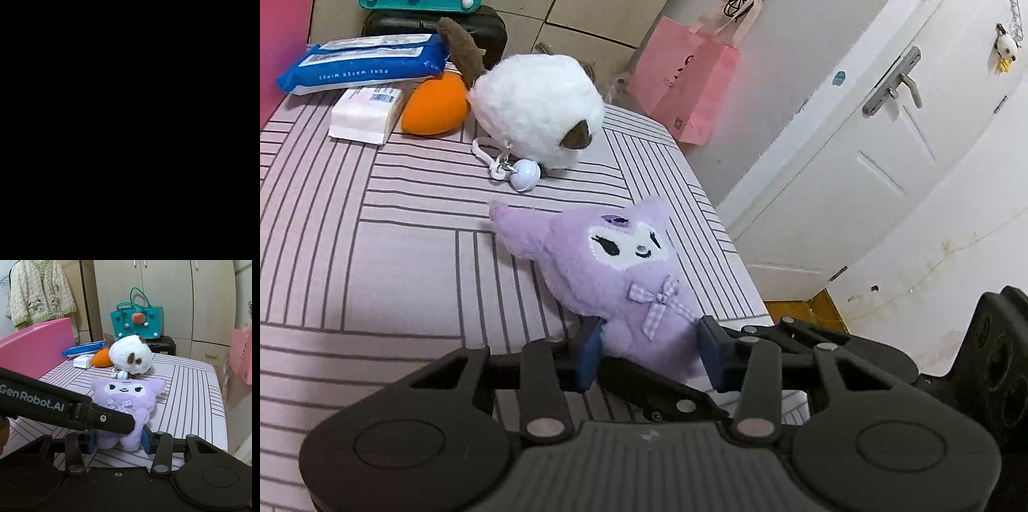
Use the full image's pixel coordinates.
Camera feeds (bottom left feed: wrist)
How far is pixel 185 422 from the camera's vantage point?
6.60 inches

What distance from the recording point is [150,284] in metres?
0.796

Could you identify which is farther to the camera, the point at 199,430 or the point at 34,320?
the point at 34,320

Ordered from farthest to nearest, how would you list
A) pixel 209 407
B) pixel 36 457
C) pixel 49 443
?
1. pixel 209 407
2. pixel 49 443
3. pixel 36 457

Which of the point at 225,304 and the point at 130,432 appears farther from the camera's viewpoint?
the point at 225,304

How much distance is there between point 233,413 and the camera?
0.770 meters

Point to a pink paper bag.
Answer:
(246, 359)

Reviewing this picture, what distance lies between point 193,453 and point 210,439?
98mm

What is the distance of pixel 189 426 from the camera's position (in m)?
0.162

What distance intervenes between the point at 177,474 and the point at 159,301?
1.031 metres

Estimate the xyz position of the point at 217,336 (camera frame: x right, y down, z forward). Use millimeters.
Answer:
(671, -371, 858)

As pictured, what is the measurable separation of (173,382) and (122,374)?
0.091 metres

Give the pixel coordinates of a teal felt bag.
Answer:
(137,322)

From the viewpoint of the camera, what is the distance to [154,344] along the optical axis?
2.724ft

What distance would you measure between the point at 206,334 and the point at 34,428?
3.604 ft

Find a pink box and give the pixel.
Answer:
[38, 349]

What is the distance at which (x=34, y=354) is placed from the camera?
26.2 cm

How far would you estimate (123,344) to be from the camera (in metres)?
0.235

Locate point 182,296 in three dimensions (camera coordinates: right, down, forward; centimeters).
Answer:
(38.7, -60.7, 78.3)

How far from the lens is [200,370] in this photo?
0.281 m

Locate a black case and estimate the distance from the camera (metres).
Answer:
(165, 345), 0.821 metres
